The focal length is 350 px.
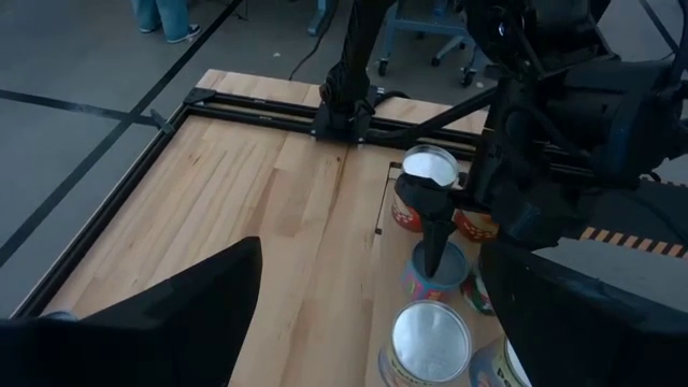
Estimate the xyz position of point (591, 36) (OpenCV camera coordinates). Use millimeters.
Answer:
(205, -135, 288)

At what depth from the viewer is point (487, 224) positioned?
0.444 metres

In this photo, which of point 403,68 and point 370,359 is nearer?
point 370,359

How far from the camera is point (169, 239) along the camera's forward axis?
626 millimetres

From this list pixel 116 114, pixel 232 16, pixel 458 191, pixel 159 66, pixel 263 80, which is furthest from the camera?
pixel 232 16

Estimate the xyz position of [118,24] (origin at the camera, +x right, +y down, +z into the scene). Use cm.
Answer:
(-185.8, -141.3, 280.6)

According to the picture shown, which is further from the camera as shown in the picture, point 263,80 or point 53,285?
point 263,80

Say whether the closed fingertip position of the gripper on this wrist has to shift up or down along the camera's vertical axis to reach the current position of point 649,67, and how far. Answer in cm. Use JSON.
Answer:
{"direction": "up", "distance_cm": 11.1}

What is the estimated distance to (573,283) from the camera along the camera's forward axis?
0.246 ft

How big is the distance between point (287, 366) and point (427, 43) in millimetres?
2792

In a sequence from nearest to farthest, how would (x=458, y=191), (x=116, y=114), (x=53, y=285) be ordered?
(x=458, y=191) → (x=53, y=285) → (x=116, y=114)

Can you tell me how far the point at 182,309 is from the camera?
6.2cm

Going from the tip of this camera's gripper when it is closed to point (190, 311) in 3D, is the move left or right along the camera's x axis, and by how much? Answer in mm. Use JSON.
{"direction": "left", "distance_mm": 39}

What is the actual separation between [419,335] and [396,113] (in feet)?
2.203

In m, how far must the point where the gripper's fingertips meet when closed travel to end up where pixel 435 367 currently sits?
0.224

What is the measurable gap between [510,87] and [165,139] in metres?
0.718

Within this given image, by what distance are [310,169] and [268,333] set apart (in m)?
0.351

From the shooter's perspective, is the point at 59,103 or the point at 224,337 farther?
the point at 59,103

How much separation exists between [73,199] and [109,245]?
145.6 centimetres

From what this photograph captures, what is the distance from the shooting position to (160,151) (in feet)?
2.488

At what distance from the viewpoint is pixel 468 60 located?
2.641 meters

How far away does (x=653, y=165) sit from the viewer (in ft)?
0.881

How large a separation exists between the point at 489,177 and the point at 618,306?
28.0 cm

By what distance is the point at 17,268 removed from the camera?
4.852 feet

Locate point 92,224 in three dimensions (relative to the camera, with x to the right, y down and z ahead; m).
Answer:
(-0.453, 0.048, 0.615)

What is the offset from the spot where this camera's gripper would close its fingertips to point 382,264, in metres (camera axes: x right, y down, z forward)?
(0.036, 0.069, 0.342)

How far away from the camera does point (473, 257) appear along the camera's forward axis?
1.495 ft
